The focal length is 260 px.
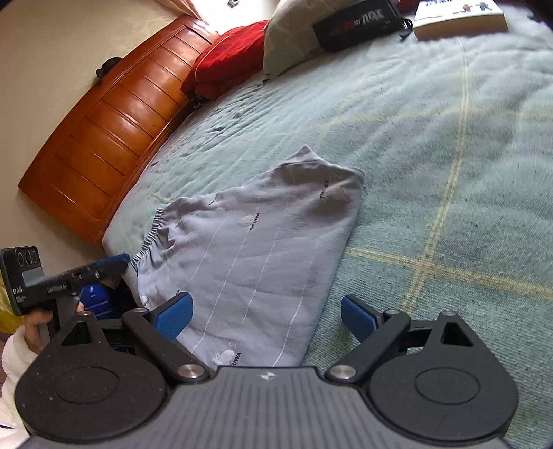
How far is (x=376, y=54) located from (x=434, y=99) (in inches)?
8.90

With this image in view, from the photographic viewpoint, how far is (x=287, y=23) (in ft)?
1.678

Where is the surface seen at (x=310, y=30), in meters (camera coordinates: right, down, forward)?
(0.102, -0.508, 0.474)

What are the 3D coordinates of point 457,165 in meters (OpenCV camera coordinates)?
(0.138, -0.053, 0.146)

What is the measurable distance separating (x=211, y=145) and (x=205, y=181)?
0.151 metres

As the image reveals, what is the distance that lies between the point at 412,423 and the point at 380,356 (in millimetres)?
32

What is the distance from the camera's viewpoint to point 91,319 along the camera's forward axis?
7.2 centimetres

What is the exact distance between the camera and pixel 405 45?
29.0cm

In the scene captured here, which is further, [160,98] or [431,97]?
[160,98]

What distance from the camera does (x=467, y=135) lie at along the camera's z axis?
14.8 cm

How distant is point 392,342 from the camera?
7.2 centimetres

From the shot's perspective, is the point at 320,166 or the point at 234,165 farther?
the point at 234,165

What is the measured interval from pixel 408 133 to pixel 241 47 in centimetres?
92.9

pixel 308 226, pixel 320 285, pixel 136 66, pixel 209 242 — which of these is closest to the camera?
pixel 320 285

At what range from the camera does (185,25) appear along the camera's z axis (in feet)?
3.856

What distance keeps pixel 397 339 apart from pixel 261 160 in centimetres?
31.4

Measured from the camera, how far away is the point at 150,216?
57.1cm

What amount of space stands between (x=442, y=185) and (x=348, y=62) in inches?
14.74

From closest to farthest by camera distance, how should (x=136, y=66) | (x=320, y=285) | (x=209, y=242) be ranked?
1. (x=320, y=285)
2. (x=209, y=242)
3. (x=136, y=66)

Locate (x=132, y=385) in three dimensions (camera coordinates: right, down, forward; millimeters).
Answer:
(-30, 33, 44)

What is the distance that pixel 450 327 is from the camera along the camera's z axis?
73 mm

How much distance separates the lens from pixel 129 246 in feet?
1.849

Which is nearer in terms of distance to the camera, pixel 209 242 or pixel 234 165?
pixel 209 242
